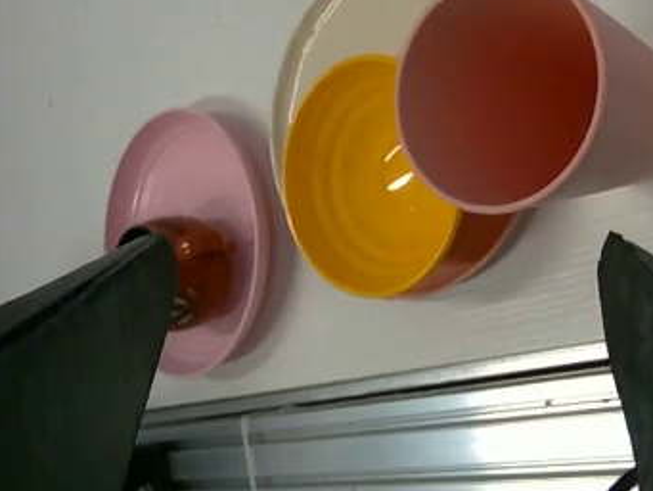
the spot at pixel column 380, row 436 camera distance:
19 in.
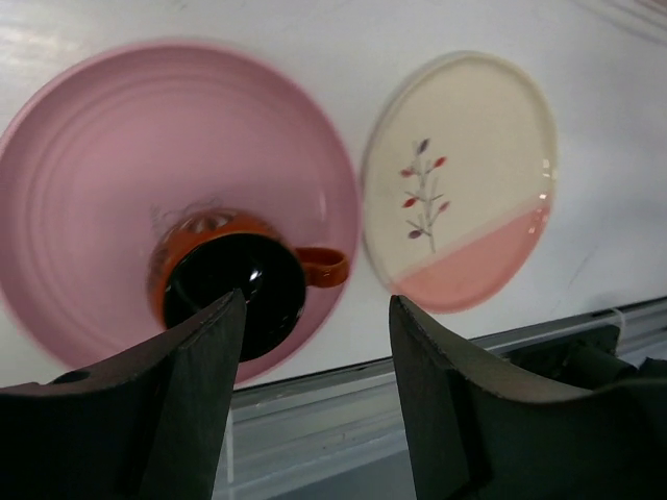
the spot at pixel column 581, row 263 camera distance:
18 in.
